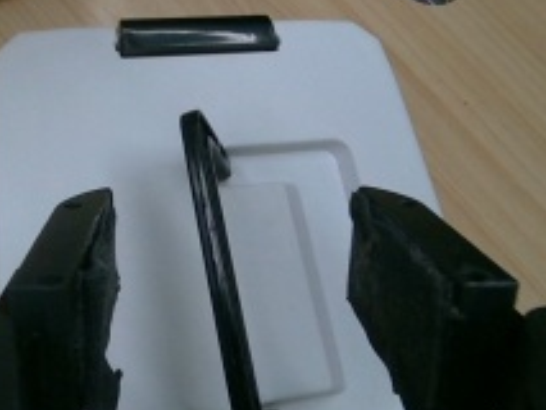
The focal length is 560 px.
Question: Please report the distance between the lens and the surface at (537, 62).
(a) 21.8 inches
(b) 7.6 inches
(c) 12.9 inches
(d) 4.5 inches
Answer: c

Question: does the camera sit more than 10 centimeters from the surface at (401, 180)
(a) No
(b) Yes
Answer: b

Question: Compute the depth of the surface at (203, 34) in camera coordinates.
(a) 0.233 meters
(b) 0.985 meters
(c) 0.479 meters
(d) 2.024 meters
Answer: a

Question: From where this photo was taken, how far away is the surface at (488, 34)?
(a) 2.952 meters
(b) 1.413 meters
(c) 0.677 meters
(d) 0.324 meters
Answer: d

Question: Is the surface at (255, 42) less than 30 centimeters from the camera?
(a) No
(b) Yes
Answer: b

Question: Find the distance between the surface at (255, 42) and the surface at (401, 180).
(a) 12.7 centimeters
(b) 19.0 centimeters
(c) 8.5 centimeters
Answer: c

